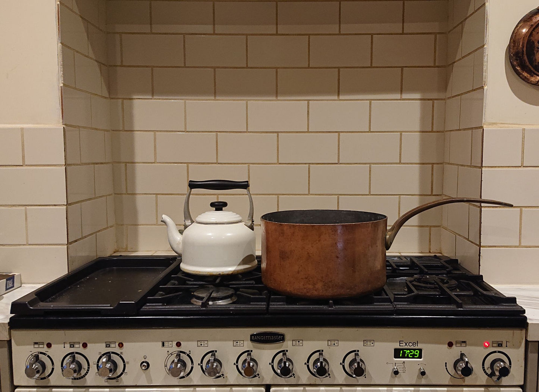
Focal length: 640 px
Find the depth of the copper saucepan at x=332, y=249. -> ~5 ft.
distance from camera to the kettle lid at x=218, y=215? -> ~5 ft.
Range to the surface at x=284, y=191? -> ~6 ft.
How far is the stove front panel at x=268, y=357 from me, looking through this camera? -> ~5 ft.
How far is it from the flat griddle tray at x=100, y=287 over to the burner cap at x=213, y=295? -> ~1 ft.
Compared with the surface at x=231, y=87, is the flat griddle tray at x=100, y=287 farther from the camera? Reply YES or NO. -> NO.
